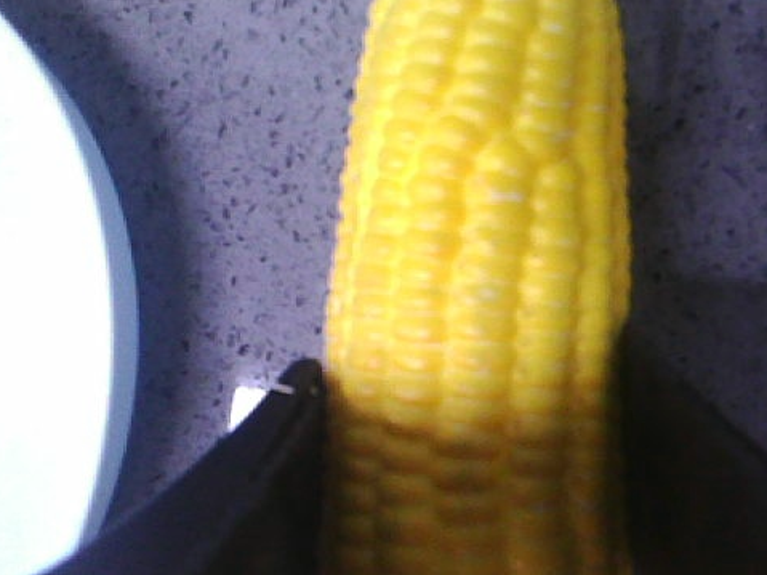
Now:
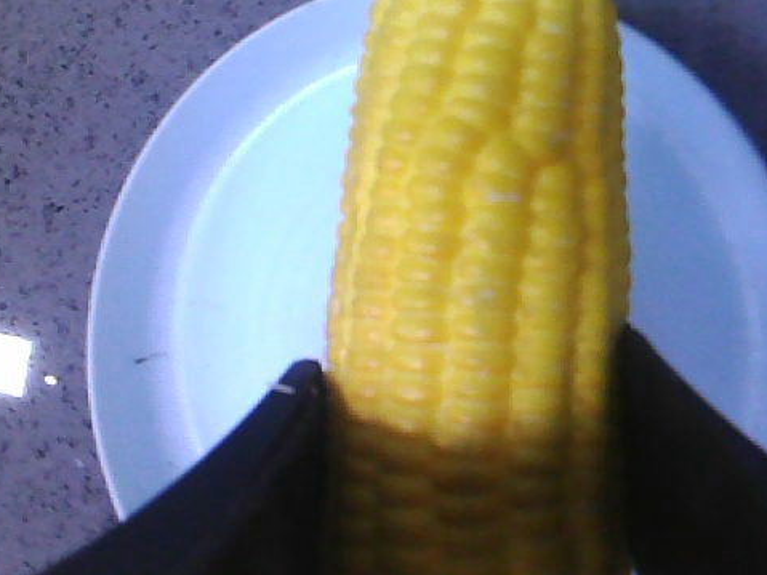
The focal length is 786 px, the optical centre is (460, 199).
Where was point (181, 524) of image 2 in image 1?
on the gripper
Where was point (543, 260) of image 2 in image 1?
moved
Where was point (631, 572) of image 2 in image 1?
on the gripper
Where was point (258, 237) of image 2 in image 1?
out of view
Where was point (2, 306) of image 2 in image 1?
out of view
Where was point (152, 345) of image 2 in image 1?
out of view
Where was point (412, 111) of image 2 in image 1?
moved
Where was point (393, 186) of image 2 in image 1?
moved
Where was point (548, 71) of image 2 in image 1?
moved
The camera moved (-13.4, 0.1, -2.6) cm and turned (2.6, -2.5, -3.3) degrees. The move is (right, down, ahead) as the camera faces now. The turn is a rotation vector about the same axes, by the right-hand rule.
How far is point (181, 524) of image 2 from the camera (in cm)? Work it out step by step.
In image 1: it moves with the camera, so can't triangulate
Estimated depth ~ 7.0 cm
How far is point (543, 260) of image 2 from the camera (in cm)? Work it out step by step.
In image 1: it moved, so can't triangulate
Estimated depth ~ 9.6 cm
